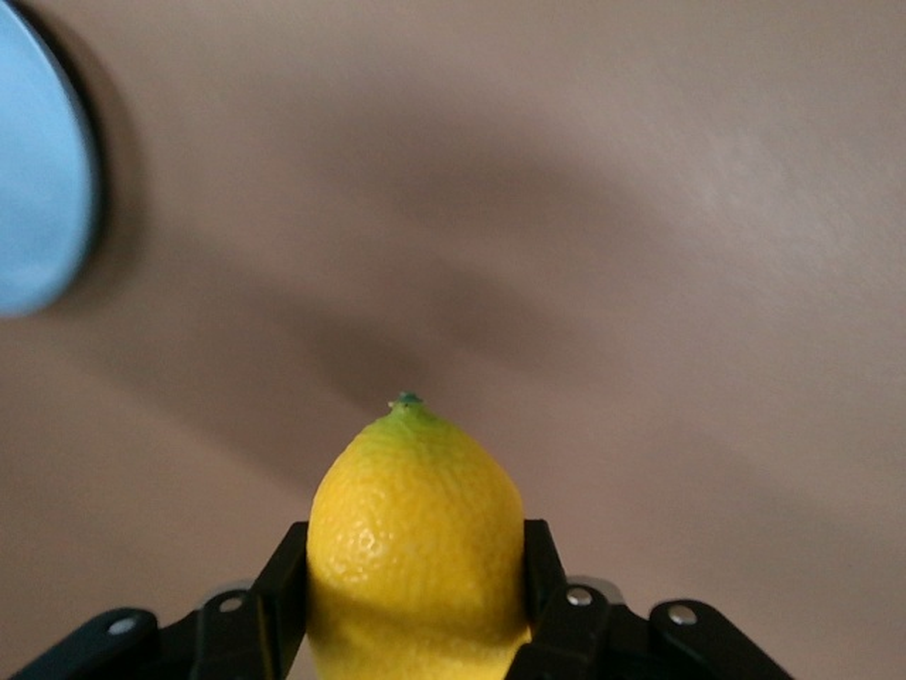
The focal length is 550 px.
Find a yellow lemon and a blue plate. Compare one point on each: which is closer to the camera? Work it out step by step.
Yellow lemon: pixel (411, 533), depth ≈ 11.8 cm
Blue plate: pixel (37, 186), depth ≈ 33.1 cm
Depths: 11.8 < 33.1
Closer: yellow lemon
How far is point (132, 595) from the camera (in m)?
0.43
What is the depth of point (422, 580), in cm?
11.5
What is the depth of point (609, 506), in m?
0.30
